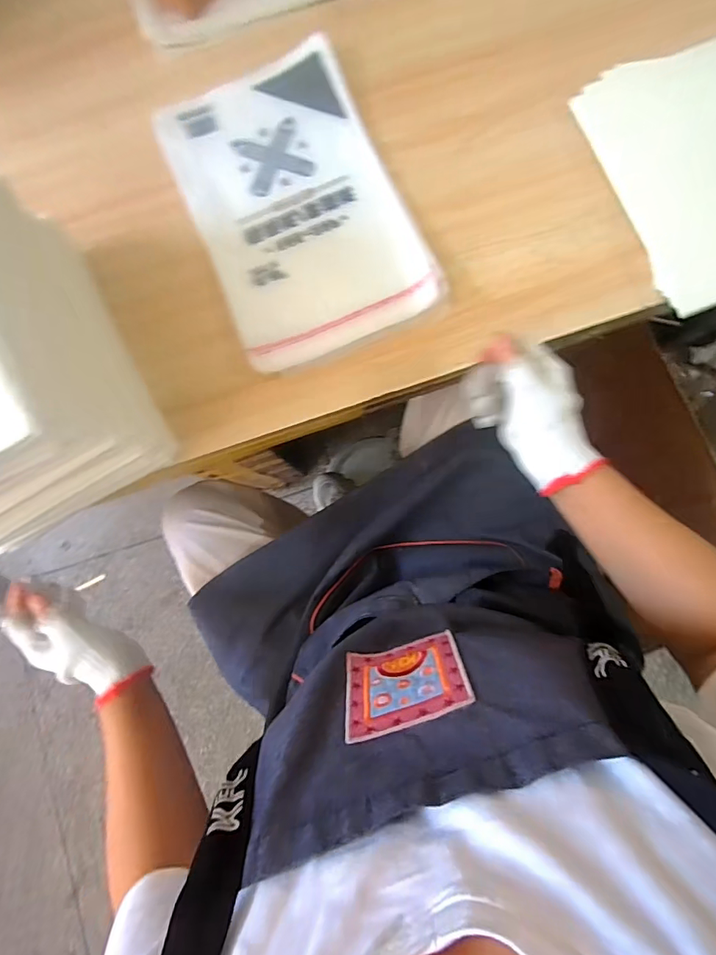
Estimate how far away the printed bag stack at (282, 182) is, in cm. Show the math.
Endpoints: (231, 82), (358, 342)
Physical span ≈ 31.2 cm
Apparent span = √((358 − 231)² + (342 − 82)²) = 289 px
Focal length ≈ 450 px
Depth = focal length × physical span ÷ apparent span = 450 × 31.2 ÷ 289 = 48.6 cm
